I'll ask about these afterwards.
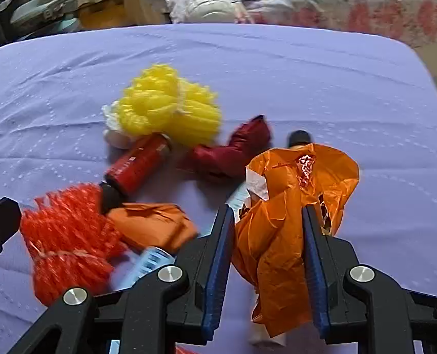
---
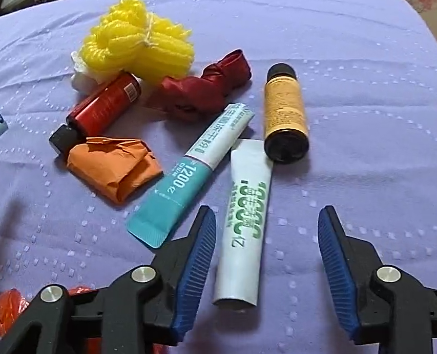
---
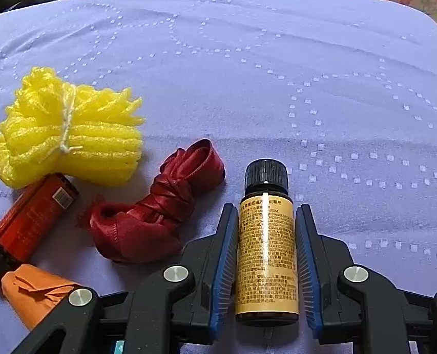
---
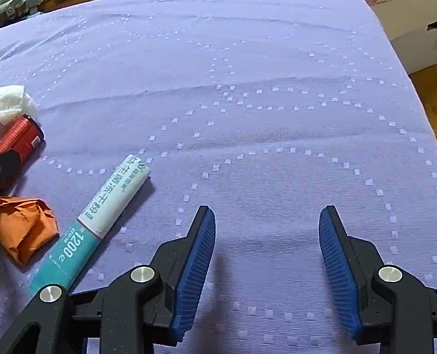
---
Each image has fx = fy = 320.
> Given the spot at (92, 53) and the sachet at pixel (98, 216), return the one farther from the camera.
spot at (92, 53)
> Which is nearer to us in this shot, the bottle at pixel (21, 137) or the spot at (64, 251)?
spot at (64, 251)
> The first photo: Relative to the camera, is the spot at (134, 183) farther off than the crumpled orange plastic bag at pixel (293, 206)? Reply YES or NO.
YES
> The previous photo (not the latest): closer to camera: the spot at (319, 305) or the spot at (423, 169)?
spot at (319, 305)
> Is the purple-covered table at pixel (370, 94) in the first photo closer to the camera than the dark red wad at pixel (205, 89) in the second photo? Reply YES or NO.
NO
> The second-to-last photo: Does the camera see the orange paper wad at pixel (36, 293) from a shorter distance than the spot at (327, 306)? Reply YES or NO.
NO
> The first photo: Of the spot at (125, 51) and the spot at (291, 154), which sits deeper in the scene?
spot at (125, 51)
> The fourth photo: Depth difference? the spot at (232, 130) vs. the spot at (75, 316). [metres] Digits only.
0.10
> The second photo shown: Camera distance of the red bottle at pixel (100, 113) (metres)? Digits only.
0.19
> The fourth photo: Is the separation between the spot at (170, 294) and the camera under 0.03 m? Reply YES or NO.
NO
